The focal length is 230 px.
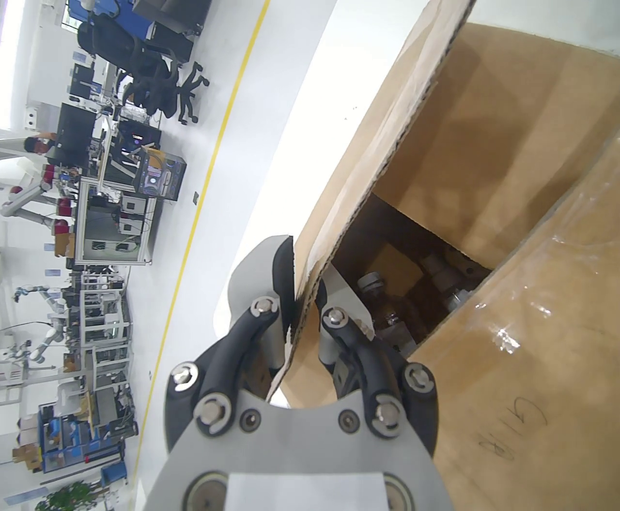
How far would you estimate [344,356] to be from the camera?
81 mm

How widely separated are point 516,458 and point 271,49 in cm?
219.8

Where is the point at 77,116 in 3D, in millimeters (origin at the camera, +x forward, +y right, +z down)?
(2404, -2536, -1618)

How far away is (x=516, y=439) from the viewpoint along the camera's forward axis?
0.103 m

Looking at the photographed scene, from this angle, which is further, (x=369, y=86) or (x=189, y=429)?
(x=369, y=86)

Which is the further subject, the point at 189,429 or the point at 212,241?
the point at 212,241

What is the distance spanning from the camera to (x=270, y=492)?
1.79 inches

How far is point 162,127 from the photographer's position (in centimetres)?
347.4

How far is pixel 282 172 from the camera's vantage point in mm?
482

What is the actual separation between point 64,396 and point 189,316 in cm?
372.2

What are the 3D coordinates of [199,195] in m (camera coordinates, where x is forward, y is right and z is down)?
(2.296, -1.011, -0.630)

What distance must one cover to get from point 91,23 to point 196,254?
202.8 centimetres

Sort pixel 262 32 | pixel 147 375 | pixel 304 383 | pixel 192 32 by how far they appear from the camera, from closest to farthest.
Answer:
pixel 304 383 < pixel 262 32 < pixel 192 32 < pixel 147 375

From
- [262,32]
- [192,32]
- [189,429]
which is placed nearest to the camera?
[189,429]

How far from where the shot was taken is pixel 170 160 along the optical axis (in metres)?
2.547

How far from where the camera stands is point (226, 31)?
2.102m

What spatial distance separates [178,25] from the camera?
2.481 metres

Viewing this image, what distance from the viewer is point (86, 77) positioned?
340.7 centimetres

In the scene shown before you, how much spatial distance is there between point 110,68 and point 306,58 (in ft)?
14.022

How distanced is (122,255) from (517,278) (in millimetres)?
3970

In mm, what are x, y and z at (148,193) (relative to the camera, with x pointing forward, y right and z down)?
(2581, -1740, -741)

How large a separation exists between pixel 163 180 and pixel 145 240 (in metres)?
1.020

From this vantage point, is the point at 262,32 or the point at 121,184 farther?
the point at 121,184
